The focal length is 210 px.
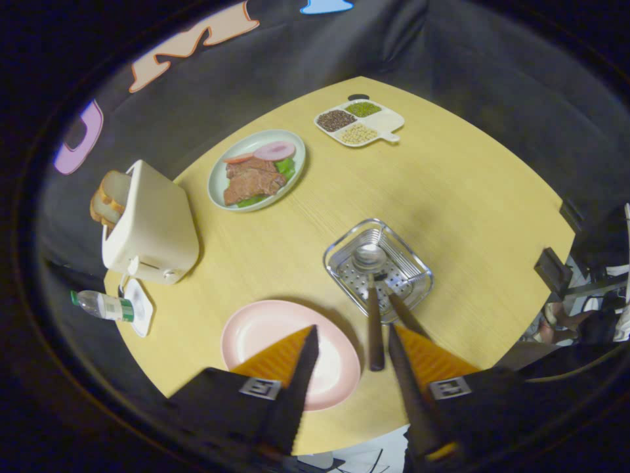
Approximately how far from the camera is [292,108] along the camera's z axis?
0.47 metres

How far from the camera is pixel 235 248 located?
1.132ft

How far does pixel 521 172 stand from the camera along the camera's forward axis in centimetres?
28.5

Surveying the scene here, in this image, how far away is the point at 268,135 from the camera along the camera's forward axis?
0.40m

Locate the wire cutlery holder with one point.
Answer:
(377, 268)

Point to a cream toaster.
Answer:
[150, 226]

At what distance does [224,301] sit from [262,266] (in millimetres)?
96

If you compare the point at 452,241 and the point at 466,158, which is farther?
the point at 466,158

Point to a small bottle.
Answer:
(101, 305)

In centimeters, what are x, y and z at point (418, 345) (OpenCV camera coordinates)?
(5.5, 7.1, 9.6)

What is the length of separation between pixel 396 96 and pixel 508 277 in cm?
56.4

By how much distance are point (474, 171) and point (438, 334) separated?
0.34m

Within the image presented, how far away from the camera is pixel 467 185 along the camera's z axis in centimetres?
30.3

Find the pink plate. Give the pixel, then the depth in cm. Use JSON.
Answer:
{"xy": [265, 328], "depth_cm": 28.1}

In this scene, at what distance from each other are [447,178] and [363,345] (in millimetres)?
347

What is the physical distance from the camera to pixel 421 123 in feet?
1.24

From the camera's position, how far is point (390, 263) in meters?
0.27

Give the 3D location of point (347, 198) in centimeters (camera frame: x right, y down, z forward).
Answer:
(5.0, -7.0, 33.8)

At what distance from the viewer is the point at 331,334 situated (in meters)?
0.26

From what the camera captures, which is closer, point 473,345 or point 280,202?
point 473,345

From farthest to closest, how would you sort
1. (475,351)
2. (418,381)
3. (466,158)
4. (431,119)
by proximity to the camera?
(431,119), (466,158), (475,351), (418,381)
